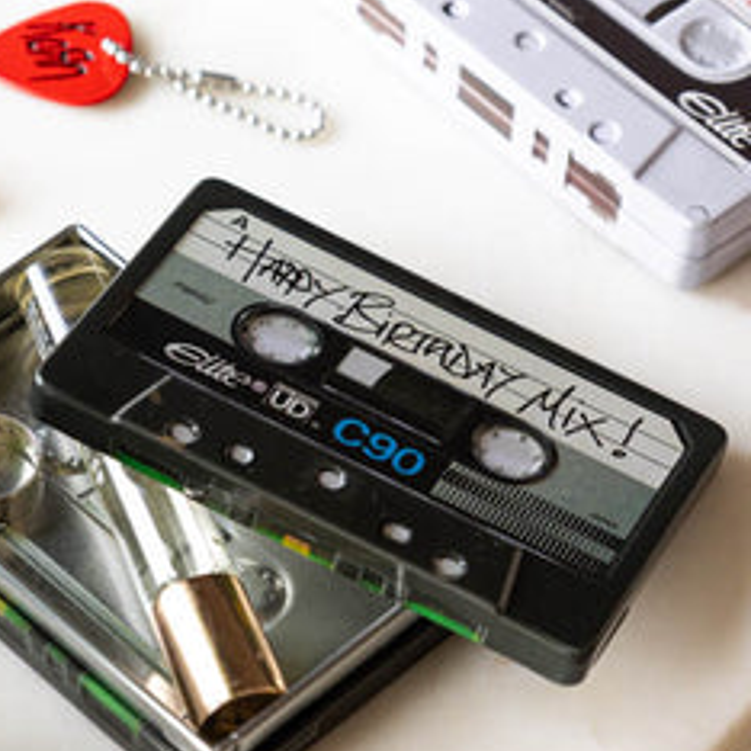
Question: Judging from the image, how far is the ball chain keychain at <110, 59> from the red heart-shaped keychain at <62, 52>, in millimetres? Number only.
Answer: 9

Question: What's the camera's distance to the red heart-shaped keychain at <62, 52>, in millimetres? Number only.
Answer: 648

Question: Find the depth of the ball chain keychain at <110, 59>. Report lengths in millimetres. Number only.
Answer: 648

